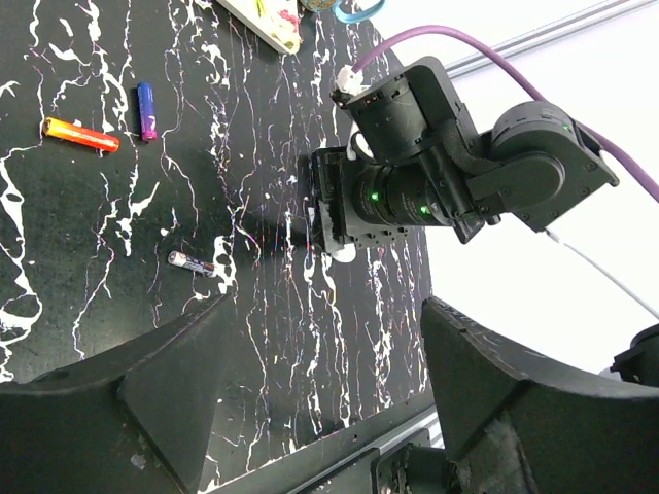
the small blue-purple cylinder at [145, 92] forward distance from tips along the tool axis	20.4 cm
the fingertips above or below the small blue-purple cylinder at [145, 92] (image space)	Below
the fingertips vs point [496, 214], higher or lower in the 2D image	Lower
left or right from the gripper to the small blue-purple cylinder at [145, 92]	Left
